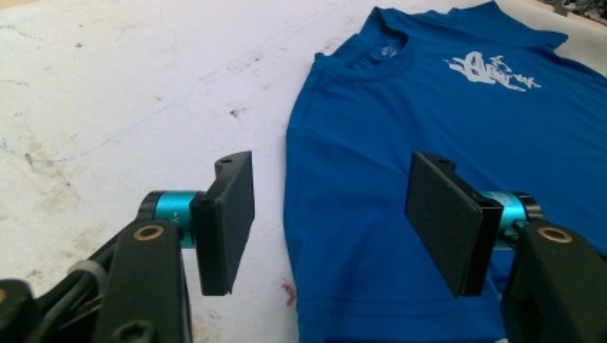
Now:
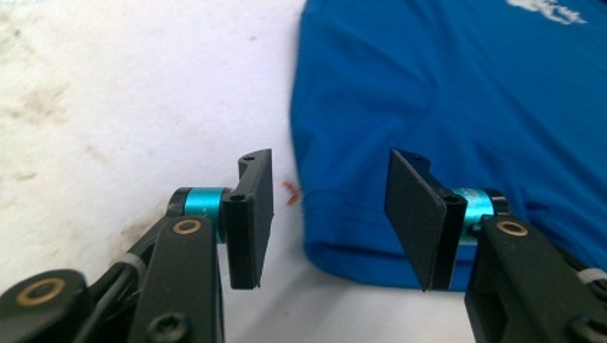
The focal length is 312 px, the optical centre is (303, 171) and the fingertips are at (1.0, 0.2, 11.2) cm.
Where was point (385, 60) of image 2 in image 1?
[361, 157]
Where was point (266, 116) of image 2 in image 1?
[263, 223]
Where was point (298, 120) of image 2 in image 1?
[290, 227]
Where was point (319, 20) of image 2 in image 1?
[301, 132]
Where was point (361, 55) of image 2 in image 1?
[339, 156]
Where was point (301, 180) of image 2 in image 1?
[296, 281]
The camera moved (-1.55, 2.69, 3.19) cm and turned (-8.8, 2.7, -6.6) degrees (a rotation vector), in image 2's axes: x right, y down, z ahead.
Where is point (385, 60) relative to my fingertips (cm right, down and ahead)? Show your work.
In image 1: (361, 157)
Lens distortion: small
With the camera's turn undone = (361, 157) rotated by (8.8, -2.7, 6.6) degrees = (351, 115)
Disparity in y = 115 - 60 = 55 px
Pixels from centre = 115 - 171 = -56 px
Depth = (focal length · move down - pixels from centre · move ahead) / disparity = (312 · 2.69 - (-56) · 3.19) / 55 = (839.28 - (-178.64)) / 55 = 1017.92 / 55 = 18.5 cm
Right of the camera = (x - centre x) · depth / focal length = (385 - 303) · 18.5 / 312 = 4.9 cm
Down from the camera = (y - centre y) · depth / focal length = (60 - 171) · 18.5 / 312 = -6.6 cm
From the fingertips = (right, down, depth) - fingertips = (4.9, -6.6, 18.5) - (1.0, 0.2, 11.2) = (3.9, -6.8, 7.3) cm
Would closing now pinch that exact spot? no
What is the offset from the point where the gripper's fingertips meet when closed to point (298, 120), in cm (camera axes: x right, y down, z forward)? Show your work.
In image 1: (290, 227)
Lens distortion: small
With the camera's turn undone = (290, 227) rotated by (8.8, -2.7, 6.6) degrees = (272, 176)
Disparity in y = 176 - 120 = 56 px
Pixels from centre = 176 - 171 = 5 px
Depth = (focal length · move down - pixels from centre · move ahead) / disparity = (312 · 2.69 - 5 · 3.19) / 56 = (839.28 - 15.95) / 56 = 823.33 / 56 = 14.7 cm
Right of the camera = (x - centre x) · depth / focal length = (298 - 303) · 14.7 / 312 = -0.2 cm
Down from the camera = (y - centre y) · depth / focal length = (120 - 171) · 14.7 / 312 = -2.4 cm
From the fingertips = (right, down, depth) - fingertips = (-0.2, -2.4, 14.7) - (1.0, 0.2, 11.2) = (-1.2, -2.6, 3.5) cm
Would closing now pinch that exact spot? no
